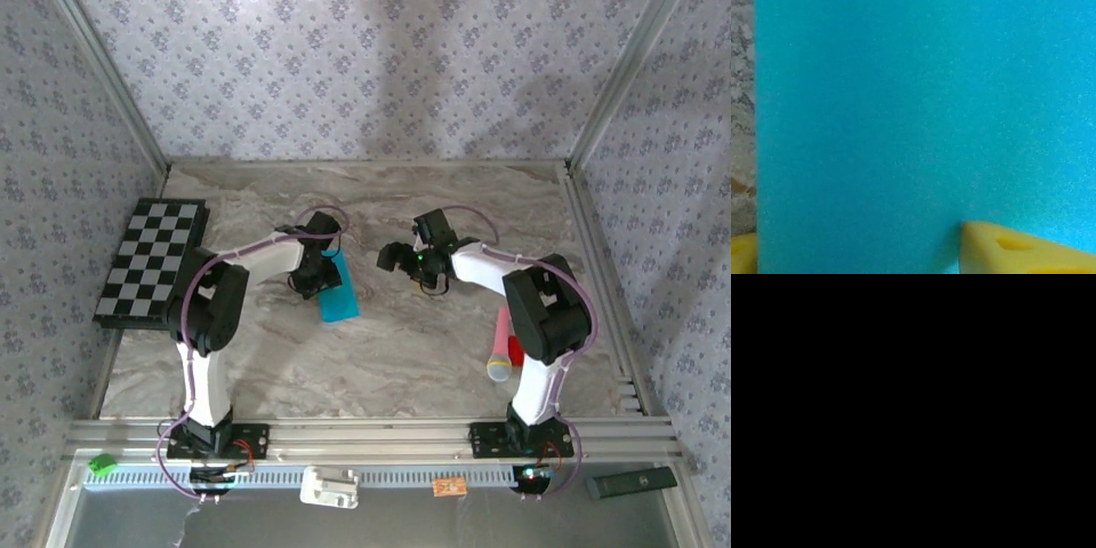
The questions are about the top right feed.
Q: whats the distance gripper tips -> the paper @ (x=964, y=39)
Roughly is fine.
A: 0.05 metres
